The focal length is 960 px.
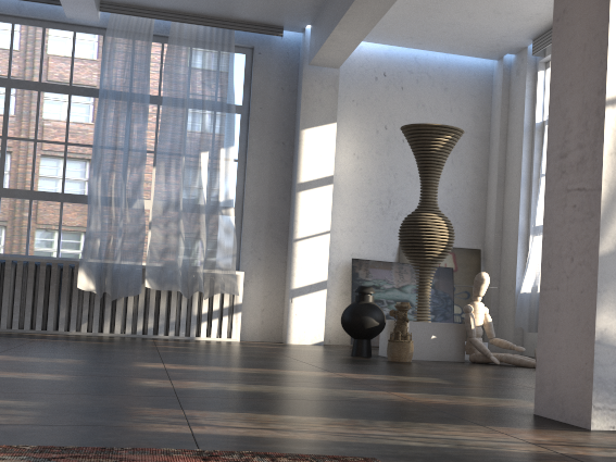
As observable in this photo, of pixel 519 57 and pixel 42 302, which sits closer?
pixel 42 302

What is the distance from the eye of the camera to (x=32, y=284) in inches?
458

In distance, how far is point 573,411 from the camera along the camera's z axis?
3.79 m

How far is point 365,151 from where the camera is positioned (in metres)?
12.8

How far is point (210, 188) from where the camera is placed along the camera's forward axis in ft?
39.8

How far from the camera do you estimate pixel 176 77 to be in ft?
39.9

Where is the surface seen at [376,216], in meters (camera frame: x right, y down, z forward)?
(0.90, -0.19, 12.72)

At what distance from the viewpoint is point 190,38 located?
40.4 ft

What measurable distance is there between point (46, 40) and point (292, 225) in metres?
3.64

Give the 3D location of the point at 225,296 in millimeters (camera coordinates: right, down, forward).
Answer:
(-990, 799, 11980)

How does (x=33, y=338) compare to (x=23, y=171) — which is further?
(x=23, y=171)

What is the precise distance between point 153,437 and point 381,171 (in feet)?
32.8

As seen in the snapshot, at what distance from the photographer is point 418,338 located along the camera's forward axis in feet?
30.0

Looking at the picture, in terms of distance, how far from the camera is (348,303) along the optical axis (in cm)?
1258

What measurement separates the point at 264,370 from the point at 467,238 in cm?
689

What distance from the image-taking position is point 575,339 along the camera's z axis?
3827mm

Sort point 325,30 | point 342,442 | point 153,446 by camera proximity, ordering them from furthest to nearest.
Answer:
point 325,30, point 342,442, point 153,446

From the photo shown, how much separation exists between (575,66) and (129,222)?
27.6ft

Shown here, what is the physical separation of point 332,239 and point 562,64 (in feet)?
27.9

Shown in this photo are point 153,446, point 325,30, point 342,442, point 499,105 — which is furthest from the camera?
point 499,105

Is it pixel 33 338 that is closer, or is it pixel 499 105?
pixel 33 338

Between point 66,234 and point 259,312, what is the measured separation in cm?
247

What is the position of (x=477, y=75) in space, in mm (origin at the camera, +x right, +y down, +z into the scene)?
(2315, -2135, 13104)
